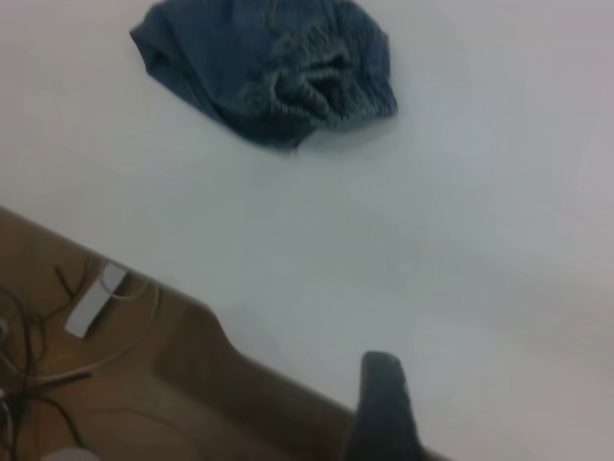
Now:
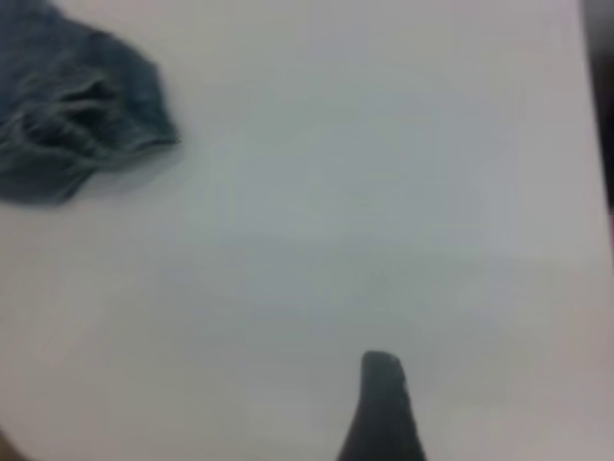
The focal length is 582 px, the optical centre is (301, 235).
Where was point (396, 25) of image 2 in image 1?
out of view
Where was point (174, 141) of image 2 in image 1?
[392, 114]
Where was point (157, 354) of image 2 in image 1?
[345, 297]
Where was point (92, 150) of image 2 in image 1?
[327, 114]
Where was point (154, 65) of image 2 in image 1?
[386, 33]
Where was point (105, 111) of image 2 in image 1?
[341, 80]
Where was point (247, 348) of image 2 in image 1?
[419, 311]
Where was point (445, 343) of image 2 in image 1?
[606, 355]
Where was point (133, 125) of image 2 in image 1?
[362, 96]
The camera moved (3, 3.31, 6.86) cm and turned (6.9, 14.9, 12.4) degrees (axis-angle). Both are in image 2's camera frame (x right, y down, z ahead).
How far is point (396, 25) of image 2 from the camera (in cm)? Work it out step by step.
Match in image 1: out of view, so can't triangulate
Estimated depth ~ 62.6 cm
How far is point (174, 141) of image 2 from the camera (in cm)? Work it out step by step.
Match in image 1: (392, 114)
Lens distortion: small
Without the rotation = (392, 114) rotated by (-6.9, -14.9, -12.4) degrees = (220, 186)
Parallax in x = 220 - 174 = 46 px
Pixels from centre = 220 - 301 = -81 px
Depth = (focal length * move right - pixels from centre * move ahead) / parallax = (582 * 3 - (-81) * 6.86) / 46 = (1746 - (-555.66)) / 46 = 2301.66 / 46 = 50.0 cm
